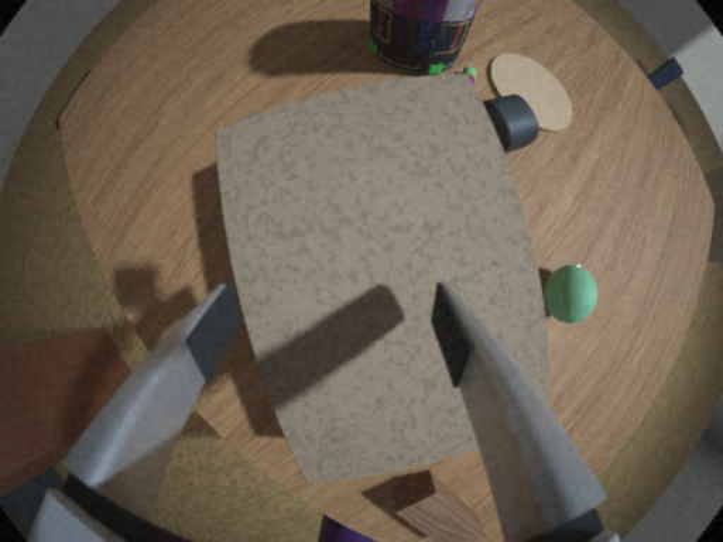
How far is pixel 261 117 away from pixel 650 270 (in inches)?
14.15

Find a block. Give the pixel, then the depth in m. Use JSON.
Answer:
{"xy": [437, 510], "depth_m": 0.136}

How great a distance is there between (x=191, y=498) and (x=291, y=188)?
1836mm

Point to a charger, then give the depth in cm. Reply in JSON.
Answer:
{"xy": [513, 122], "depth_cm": 12.8}

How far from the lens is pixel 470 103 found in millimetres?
113

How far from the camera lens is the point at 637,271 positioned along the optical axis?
160 millimetres

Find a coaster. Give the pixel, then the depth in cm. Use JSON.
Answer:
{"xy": [533, 89], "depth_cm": 16.0}

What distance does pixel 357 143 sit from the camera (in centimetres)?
11.5

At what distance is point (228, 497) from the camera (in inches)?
35.71

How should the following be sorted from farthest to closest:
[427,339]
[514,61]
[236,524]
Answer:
[236,524]
[514,61]
[427,339]

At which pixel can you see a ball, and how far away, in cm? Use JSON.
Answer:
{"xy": [571, 294], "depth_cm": 12.8}

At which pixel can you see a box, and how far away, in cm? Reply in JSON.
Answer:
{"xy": [370, 263], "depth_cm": 11.4}

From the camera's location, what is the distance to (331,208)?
4.53 inches

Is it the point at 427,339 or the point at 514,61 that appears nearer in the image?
the point at 427,339

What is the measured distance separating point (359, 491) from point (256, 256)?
0.651ft

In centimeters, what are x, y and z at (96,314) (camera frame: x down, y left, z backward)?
(23.4, 143.8, -93.2)

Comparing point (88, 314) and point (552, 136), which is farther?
point (88, 314)

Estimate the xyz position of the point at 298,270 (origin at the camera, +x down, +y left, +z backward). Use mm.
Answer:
(0, 28, -115)

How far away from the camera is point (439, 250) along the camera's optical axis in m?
0.114

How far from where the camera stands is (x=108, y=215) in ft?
0.568

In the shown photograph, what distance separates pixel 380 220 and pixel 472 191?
4.6cm

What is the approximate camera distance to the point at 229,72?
0.560 ft
